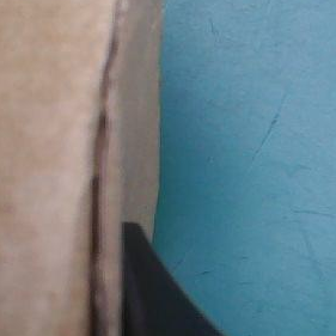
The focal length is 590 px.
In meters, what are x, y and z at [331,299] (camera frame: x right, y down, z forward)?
(0.076, 0.061, 0.303)

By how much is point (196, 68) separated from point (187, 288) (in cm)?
10.9

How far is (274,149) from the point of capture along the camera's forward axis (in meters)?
0.296

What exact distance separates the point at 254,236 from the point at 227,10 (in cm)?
11.1

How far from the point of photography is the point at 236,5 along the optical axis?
0.290m

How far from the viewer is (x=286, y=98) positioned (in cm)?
29.4

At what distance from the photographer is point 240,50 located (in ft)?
0.958

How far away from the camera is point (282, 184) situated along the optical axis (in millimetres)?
297

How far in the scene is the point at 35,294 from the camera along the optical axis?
88 millimetres

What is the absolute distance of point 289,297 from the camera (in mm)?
303

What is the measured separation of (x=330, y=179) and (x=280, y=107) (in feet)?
0.136

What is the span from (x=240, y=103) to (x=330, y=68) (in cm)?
4.4

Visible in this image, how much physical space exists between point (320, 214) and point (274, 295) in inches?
1.77

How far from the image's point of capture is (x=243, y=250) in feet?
0.990

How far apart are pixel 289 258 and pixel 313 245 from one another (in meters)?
0.013

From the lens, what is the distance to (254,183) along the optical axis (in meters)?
0.298

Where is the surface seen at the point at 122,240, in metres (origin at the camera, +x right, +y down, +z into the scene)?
(-0.008, 0.013, 0.110)

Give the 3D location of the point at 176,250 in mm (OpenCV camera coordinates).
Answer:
(4, 41, 303)
